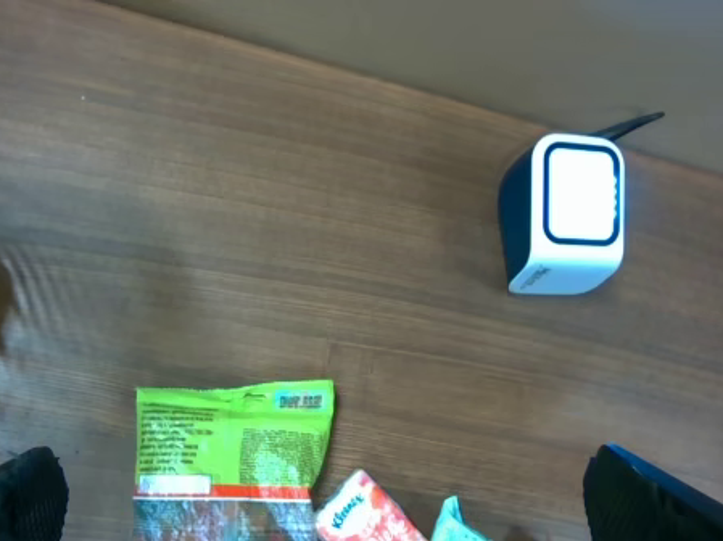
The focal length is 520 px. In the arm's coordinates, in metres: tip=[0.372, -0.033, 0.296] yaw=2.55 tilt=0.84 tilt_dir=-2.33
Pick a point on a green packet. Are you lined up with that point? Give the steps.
Green packet: pixel (234, 467)
Going straight down, the gripper lands at: (248, 486)
Error right in the picture ≈ -0.011 m
Error up in the picture ≈ 0.012 m
Picture right, in the arm's axes = (cos(yaw), sin(yaw)) = (cos(2.55), sin(2.55)) = (-0.830, 0.558)
Picture up, in the arm's axes = (-sin(yaw), cos(yaw)) = (-0.558, -0.830)
Move = error right · picture right + error up · picture up = -0.011 · (-0.830, 0.558) + 0.012 · (-0.558, -0.830) = (0.002, -0.016) m
Goal = tip + move = (0.372, -0.033) + (0.002, -0.016) = (0.374, -0.049) m
Distance to move = √(0.002² + (-0.016)²) = 0.016 m
Lined up (within 0.02 m)? 0.016 < 0.02, so yes
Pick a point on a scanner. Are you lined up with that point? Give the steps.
Scanner: pixel (566, 216)
Going straight down, the gripper lands at: (248, 486)
Error right in the picture ≈ 0.242 m
Error up in the picture ≈ 0.211 m
Picture right, in the arm's axes = (cos(yaw), sin(yaw)) = (cos(2.55), sin(2.55)) = (-0.830, 0.558)
Picture up, in the arm's axes = (-sin(yaw), cos(yaw)) = (-0.558, -0.830)
Move = error right · picture right + error up · picture up = 0.242 · (-0.830, 0.558) + 0.211 · (-0.558, -0.830) = (-0.319, -0.040) m
Goal = tip + move = (0.372, -0.033) + (-0.319, -0.040) = (0.053, -0.073) m
Distance to move = √((-0.319)² + (-0.040)²) = 0.321 m
Lined up (within 0.02 m)? 0.321 ≥ 0.02, so no
